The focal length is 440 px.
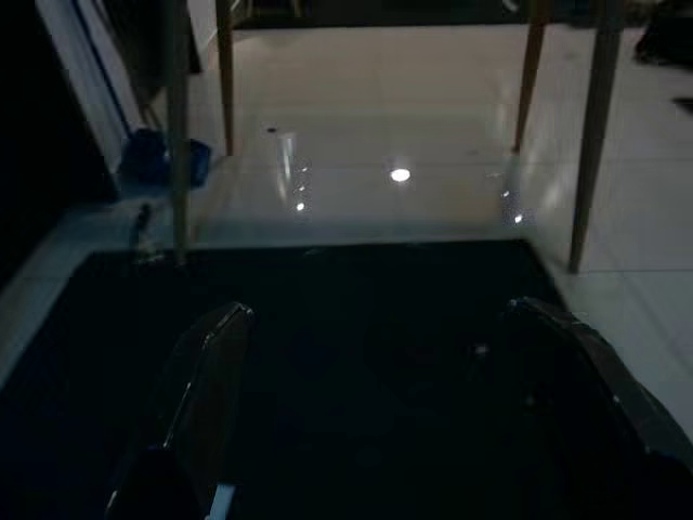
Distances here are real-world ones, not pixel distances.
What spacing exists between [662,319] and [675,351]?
0.09m

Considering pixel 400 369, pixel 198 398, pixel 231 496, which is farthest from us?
pixel 400 369

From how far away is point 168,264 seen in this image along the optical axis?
120.0cm

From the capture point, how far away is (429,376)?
93.1 cm

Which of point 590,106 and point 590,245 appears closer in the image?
point 590,106

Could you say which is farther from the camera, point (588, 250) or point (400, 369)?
point (588, 250)

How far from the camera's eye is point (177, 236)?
3.756ft

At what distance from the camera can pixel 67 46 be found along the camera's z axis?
3.875 ft

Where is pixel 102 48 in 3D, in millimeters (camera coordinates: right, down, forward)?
(-740, -633, 1326)

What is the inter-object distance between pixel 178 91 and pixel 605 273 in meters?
1.11

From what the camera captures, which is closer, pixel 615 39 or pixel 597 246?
pixel 615 39

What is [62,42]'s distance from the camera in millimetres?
1161

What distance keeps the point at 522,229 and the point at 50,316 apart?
1263mm

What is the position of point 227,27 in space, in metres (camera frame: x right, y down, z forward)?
(-0.362, -0.689, 1.315)

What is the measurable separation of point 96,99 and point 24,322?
67.2 cm

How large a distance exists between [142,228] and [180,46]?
1.941 feet

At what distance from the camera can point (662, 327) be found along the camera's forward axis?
1.01m

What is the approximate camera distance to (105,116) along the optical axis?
53.40 inches

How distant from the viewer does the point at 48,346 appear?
1017 millimetres

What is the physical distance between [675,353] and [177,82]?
3.989 ft

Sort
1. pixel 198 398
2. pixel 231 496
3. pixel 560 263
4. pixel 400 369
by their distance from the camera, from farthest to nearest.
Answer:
pixel 560 263, pixel 400 369, pixel 231 496, pixel 198 398

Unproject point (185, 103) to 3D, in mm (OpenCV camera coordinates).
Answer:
(-361, -344, 975)

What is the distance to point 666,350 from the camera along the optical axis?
970mm
